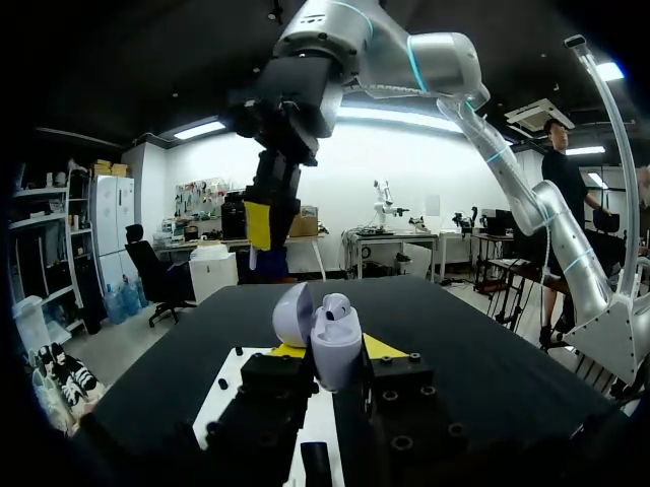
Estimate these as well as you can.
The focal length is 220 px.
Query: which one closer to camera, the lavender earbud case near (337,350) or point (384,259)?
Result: the lavender earbud case near (337,350)
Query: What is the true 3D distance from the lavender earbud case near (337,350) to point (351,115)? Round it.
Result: 11 ft
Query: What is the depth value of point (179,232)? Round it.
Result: 9 ft
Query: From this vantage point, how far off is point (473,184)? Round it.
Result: 10 ft
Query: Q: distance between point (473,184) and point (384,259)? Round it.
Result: 7 ft
